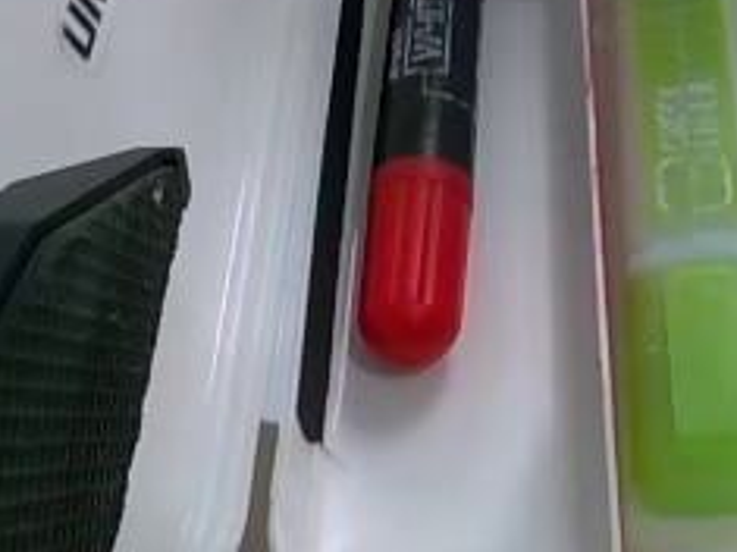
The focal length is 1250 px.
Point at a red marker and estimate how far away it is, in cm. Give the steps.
Pixel: (424, 164)
Edges: (384, 94), (474, 102)
Size in the image = sqrt((474 - 384)^2 + (102 - 94)^2) = 90 px
Real size ≈ 1.5 cm
Distance from the camera = focal length * real size / size in the image = 1250 * 1.5 / 90 = 20.8 cm
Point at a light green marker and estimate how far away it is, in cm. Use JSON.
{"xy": [716, 418], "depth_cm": 17.0}
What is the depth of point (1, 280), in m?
0.071
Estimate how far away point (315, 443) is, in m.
0.181
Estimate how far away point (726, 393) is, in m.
0.172
